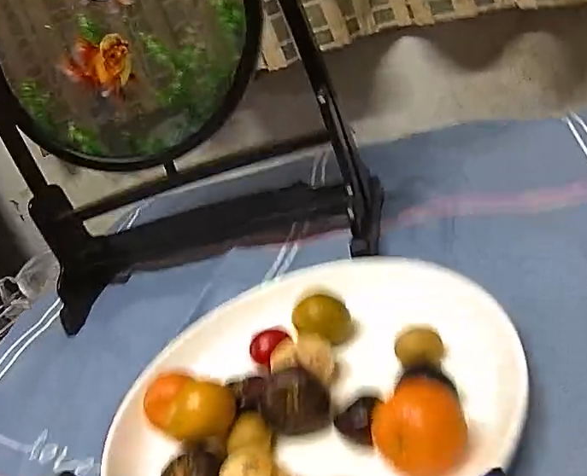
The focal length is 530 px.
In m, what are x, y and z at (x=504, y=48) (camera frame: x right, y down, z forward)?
(0.412, -0.393, 0.942)

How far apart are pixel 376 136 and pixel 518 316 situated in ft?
2.835

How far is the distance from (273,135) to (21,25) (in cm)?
78.8

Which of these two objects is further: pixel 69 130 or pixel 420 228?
pixel 69 130

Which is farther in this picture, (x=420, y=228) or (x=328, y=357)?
(x=420, y=228)

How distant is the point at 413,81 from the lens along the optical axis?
1040 millimetres

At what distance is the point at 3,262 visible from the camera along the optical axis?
155.7 centimetres

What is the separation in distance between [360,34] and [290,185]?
0.604 m

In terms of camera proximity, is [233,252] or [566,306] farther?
[233,252]

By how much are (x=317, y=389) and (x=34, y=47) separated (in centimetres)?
43.3

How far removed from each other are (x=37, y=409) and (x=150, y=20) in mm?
367

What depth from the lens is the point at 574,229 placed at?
0.354 meters

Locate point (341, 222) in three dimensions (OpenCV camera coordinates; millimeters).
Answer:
(48, -17, 532)

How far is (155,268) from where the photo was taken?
589 mm

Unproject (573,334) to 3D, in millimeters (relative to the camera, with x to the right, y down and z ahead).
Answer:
(166, 51, 275)

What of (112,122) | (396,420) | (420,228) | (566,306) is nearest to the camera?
(396,420)

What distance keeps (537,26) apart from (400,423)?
37.21 inches

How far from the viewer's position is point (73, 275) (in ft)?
1.879

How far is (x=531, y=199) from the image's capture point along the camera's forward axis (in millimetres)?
412

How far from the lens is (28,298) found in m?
1.157

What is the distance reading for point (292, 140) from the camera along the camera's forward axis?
1.529ft

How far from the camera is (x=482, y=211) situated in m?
0.425

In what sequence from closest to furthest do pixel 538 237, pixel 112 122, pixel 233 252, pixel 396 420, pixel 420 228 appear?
pixel 396 420, pixel 538 237, pixel 420 228, pixel 112 122, pixel 233 252
